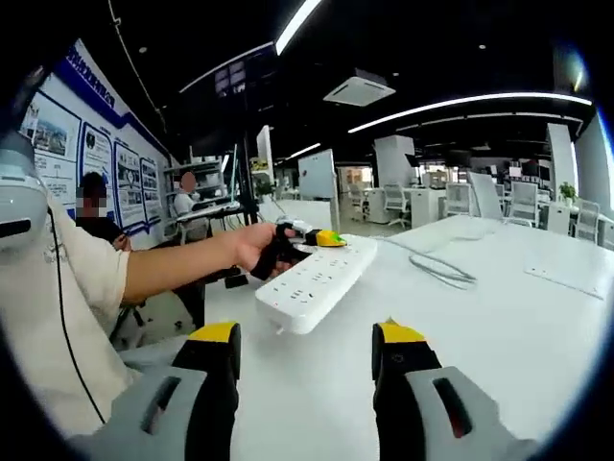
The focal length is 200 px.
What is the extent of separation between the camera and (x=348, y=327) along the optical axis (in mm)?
243

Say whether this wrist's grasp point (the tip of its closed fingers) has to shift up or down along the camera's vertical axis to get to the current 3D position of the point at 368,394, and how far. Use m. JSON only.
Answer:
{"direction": "down", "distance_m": 0.094}

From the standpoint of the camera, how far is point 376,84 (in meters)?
2.35

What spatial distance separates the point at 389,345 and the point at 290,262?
0.28 m

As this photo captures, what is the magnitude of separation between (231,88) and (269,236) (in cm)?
77.2

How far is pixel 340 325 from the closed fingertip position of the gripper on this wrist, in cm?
14.6

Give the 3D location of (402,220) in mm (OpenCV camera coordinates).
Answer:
(1969, -272, 3816)

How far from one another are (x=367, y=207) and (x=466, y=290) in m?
4.60

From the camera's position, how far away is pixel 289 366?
0.19 meters

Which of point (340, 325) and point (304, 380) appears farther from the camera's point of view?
point (340, 325)

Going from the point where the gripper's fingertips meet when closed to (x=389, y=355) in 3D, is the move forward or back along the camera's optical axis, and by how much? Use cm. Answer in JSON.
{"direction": "back", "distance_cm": 5.5}

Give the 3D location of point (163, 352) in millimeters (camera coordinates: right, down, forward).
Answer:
(-302, 253, 292)

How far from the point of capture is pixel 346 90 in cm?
258.8

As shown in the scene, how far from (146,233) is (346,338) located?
10.990ft

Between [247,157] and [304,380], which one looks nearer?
[304,380]

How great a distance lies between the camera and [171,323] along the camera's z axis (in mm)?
1306

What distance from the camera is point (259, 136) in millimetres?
3414

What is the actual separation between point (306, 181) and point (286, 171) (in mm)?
3850

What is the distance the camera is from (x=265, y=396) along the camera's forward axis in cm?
14.5

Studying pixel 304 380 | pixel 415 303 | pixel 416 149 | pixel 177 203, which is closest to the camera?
pixel 304 380

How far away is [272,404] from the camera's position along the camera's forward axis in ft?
0.44

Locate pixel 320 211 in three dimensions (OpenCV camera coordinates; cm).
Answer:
(14.9, -22.4, 206.4)

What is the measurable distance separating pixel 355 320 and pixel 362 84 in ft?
10.77

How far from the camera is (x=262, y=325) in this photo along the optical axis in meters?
0.26

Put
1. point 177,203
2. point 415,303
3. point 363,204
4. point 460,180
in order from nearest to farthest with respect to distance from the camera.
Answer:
point 415,303, point 177,203, point 460,180, point 363,204

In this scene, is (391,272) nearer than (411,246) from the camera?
Yes

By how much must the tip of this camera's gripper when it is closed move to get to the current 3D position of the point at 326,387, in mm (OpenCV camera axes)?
(8, 93, 26)
